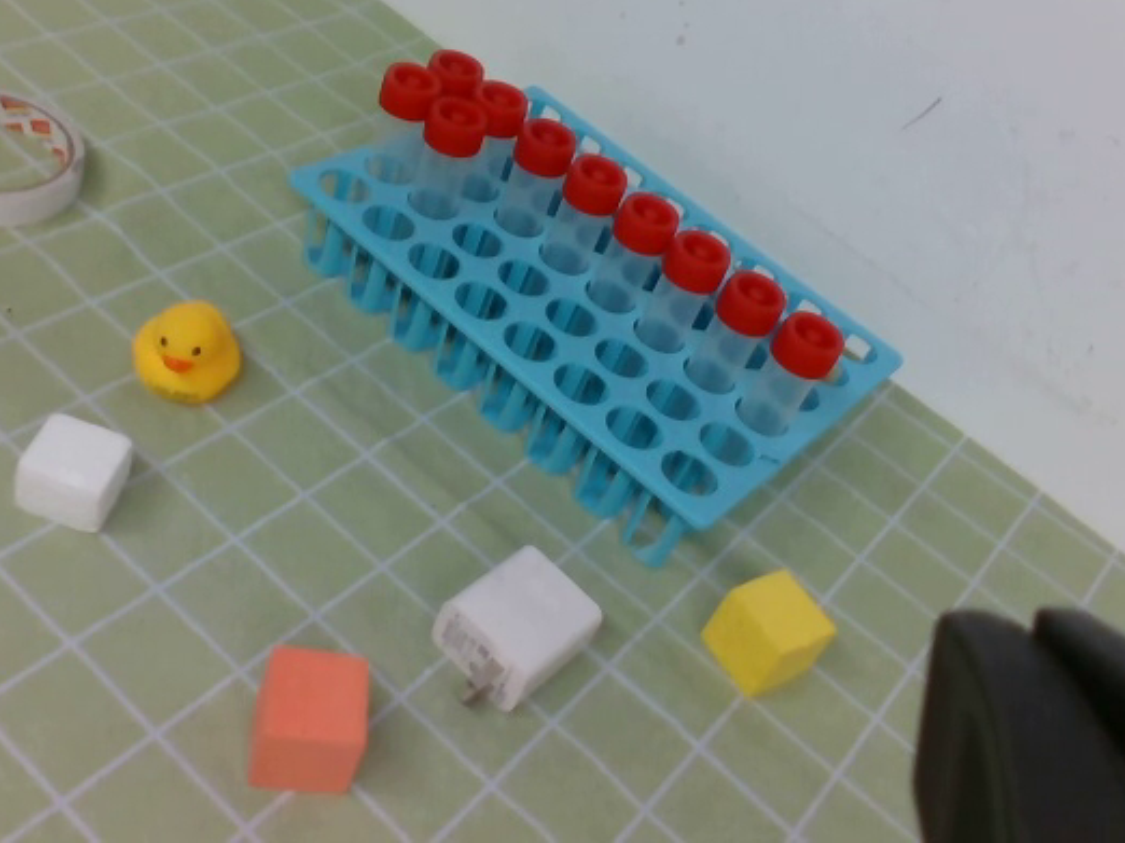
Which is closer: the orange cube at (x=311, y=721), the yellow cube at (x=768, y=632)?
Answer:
the orange cube
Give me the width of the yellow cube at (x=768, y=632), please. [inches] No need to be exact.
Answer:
2 in
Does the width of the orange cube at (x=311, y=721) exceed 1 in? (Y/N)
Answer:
Y
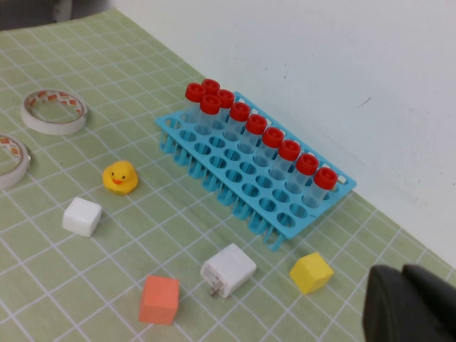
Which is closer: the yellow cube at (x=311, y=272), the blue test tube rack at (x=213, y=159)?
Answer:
the yellow cube
